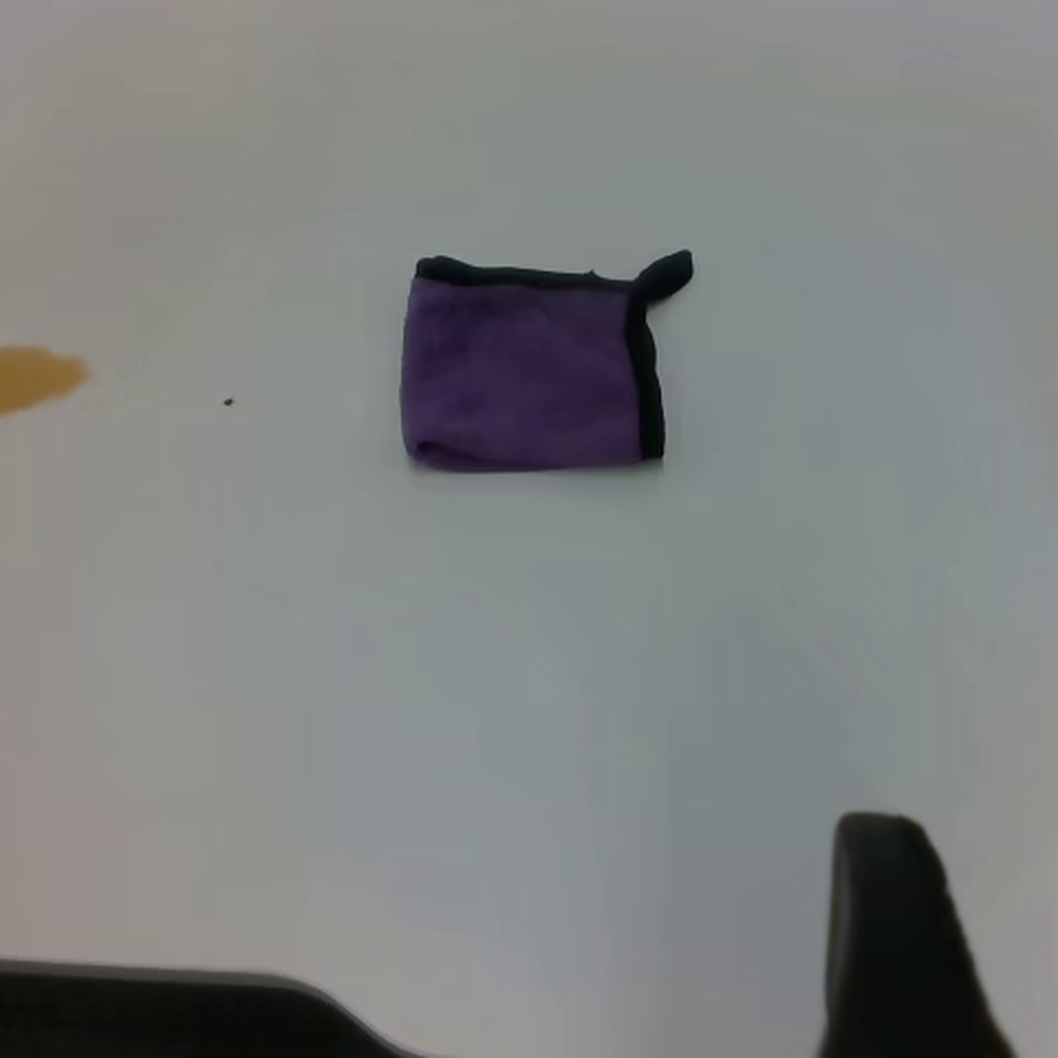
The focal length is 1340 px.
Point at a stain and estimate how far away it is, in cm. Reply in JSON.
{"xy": [16, 382], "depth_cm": 59.3}
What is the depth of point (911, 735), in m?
0.514
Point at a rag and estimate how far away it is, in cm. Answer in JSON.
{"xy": [534, 369], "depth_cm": 58.9}
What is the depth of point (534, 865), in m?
0.482
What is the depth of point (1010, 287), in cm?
64.1
